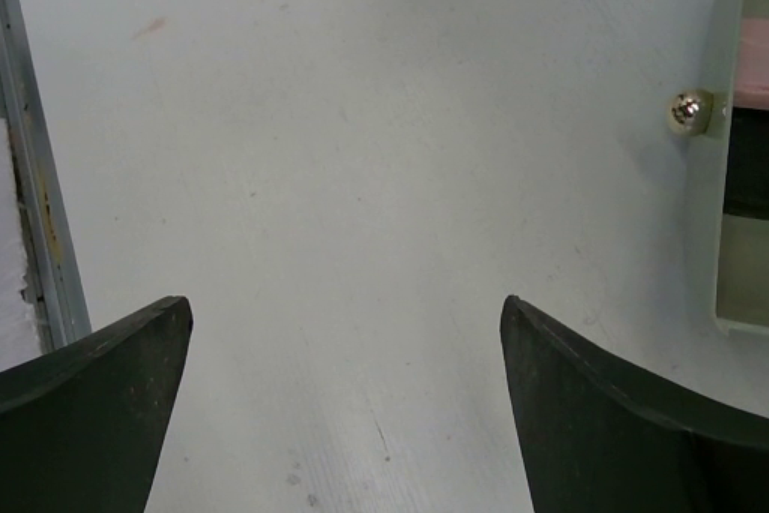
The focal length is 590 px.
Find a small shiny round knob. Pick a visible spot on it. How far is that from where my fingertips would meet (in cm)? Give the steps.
Where the fingertips would meet: pixel (344, 314), depth ≈ 14.9 cm
Small shiny round knob: pixel (690, 111), depth ≈ 27.6 cm
Ahead = object depth − fingertip depth = 27.6 − 14.9 = 12.7 cm
Right of the fingertips ≈ 15.9 cm
Down from the fingertips ≈ -8.1 cm
Total distance = √(ahead² + right² + down²) = √(12.7² + 15.9² + (-8.1)²) = 21.9 cm
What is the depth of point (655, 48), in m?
0.35
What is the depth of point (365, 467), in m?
0.32
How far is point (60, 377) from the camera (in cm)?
9.2
